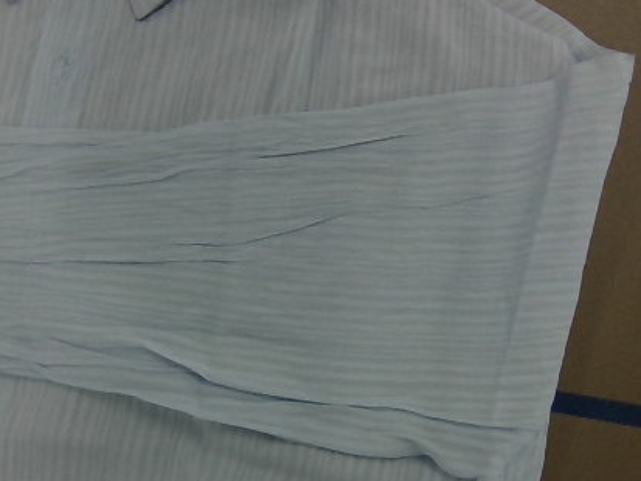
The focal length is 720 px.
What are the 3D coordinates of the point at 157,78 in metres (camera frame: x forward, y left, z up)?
(0.356, 0.079, 0.079)

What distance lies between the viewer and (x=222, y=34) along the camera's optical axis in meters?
0.359

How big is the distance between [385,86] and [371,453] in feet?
0.568

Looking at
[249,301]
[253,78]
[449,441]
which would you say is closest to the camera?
[449,441]

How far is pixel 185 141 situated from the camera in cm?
34.9

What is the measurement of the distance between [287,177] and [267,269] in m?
0.045

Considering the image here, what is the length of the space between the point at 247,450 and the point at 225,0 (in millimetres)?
217

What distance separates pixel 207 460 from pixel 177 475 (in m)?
0.015

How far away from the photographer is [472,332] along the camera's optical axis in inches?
12.70

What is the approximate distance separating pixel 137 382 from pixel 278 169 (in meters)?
0.119

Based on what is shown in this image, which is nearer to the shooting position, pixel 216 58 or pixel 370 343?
pixel 370 343

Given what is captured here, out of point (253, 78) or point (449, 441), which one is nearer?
point (449, 441)

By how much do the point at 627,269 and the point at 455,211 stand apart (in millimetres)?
83

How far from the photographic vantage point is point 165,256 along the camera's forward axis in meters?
0.338

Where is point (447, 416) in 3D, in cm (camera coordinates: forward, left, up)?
(31.4, -5.7, -7.8)

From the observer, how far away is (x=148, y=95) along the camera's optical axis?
35.5cm

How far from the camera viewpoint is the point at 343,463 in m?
0.317

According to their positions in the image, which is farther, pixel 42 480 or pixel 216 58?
pixel 216 58

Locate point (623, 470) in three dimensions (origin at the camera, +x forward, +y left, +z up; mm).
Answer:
(315, -135, -103)

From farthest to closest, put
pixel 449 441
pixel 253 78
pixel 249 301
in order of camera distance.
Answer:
pixel 253 78 > pixel 249 301 > pixel 449 441

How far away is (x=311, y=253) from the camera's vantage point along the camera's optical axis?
13.21 inches

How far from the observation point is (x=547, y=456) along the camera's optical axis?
1.042 ft

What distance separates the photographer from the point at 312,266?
334 mm
